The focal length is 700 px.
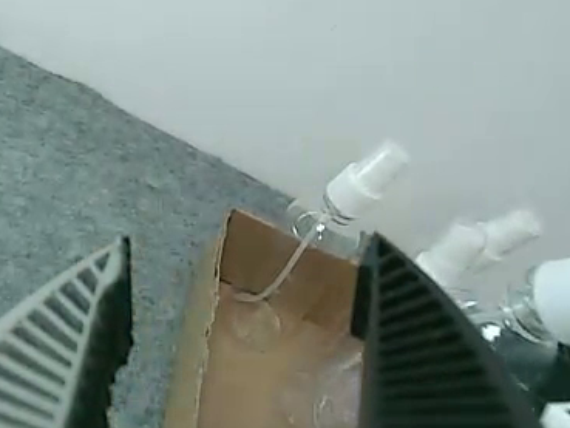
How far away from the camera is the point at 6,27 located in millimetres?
496

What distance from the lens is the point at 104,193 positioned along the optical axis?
0.399 meters

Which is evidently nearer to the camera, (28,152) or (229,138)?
(28,152)

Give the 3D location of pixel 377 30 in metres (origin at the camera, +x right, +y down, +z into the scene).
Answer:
(0.062, -0.123, 0.468)

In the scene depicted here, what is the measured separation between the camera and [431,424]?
86mm

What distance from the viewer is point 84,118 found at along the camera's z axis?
1.421 ft

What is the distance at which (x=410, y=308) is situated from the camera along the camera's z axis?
0.107m

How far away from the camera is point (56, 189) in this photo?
382mm

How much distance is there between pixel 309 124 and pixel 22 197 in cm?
23.0

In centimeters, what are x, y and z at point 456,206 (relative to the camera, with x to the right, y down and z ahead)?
(13.2, -0.7, 55.8)

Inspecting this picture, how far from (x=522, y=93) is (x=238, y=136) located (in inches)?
8.01

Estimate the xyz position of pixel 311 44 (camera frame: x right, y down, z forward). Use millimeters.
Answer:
(18, -117, 478)

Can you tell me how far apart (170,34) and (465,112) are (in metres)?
0.215

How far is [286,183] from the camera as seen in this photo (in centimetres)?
56.1

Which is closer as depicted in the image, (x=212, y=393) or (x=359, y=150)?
(x=212, y=393)

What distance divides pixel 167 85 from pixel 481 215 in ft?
0.866

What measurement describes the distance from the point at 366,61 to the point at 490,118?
97 mm

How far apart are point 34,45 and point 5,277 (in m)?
0.240

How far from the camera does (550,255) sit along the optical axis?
1.928ft

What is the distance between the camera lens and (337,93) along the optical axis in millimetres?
500
